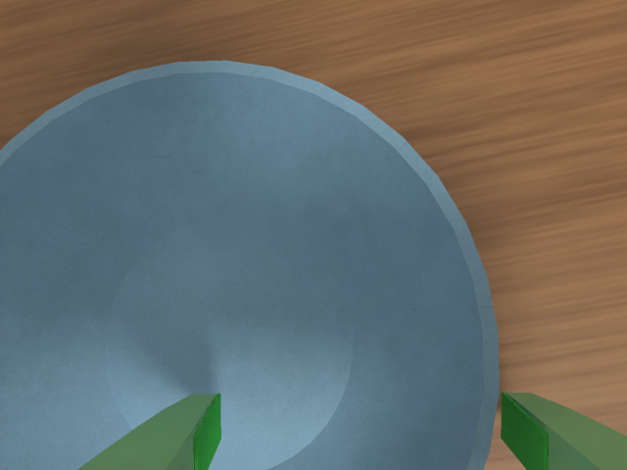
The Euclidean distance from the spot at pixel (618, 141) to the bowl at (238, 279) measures 11.4cm.
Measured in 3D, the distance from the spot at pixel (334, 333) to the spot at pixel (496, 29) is 10.1cm.
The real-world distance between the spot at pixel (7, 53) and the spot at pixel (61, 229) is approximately 7.6cm.
